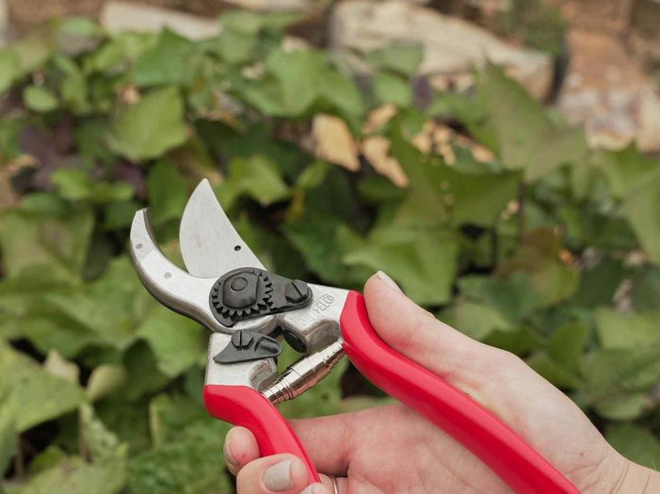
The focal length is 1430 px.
(1) Is the camera closer to the stone located at (x=614, y=96) than to the knurled metal dial?
Solution: no
(2) How long would a straight line from the red plastic grip located at (x=289, y=443) to the pruning shears located at (x=323, y=342) be? [mm] No need to be exact.
Solution: Roughly 54 millimetres in a straight line.
(3) Can you estimate how far pixel (x=283, y=390) is from the knurled metal dial located at (x=241, y=294)? [mm] No need to be exact.
Solution: They're about 43 millimetres apart.
(4) Depth to the pruning shears, please. [mm] No need to be exact.
Solution: Roughly 565 millimetres.
(5) Tell which is farther away: pixel (x=390, y=253) or the red plastic grip located at (x=289, y=443).
Solution: My answer is pixel (x=390, y=253).
(6) What's the camera depth reading for pixel (x=422, y=97)? [mm] No need to be exact.
Solution: 894 millimetres from the camera.
